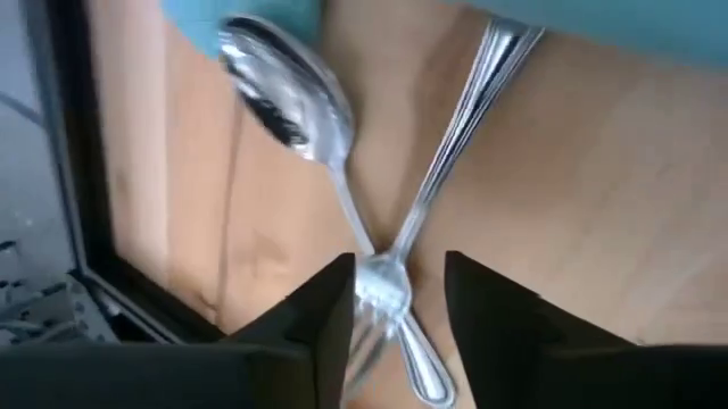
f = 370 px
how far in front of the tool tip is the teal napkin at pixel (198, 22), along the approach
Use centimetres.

4.8 centimetres

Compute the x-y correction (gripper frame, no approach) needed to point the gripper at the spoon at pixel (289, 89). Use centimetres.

3.7 centimetres to the left; 5.1 centimetres up

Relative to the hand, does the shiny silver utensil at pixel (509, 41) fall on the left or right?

right

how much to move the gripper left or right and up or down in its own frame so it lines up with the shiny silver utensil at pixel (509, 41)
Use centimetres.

3.0 centimetres to the right; 6.4 centimetres up

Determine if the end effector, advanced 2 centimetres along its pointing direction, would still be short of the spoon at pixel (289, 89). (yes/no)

yes

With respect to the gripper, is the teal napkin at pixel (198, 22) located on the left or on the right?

left

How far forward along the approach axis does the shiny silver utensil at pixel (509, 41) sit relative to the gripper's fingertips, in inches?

0.6 inches

